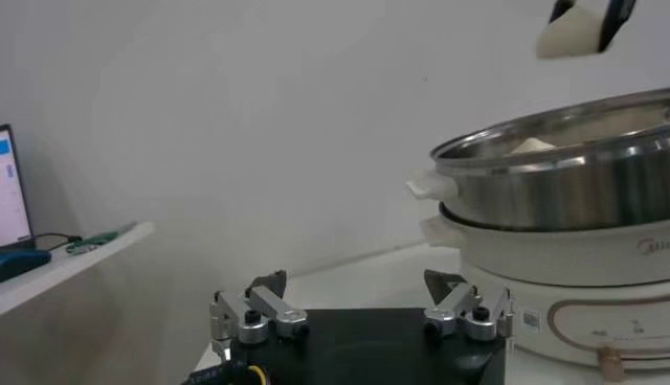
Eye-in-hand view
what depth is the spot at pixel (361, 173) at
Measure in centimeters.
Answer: 70.9 cm
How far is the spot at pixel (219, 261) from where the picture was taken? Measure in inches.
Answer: 29.6 in
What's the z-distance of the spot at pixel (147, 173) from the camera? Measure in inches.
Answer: 28.2 in
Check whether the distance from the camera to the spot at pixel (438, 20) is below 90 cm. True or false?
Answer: true
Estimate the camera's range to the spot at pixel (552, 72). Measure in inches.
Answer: 26.1 in
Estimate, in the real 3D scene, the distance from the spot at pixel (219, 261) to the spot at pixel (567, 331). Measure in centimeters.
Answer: 64.5 cm
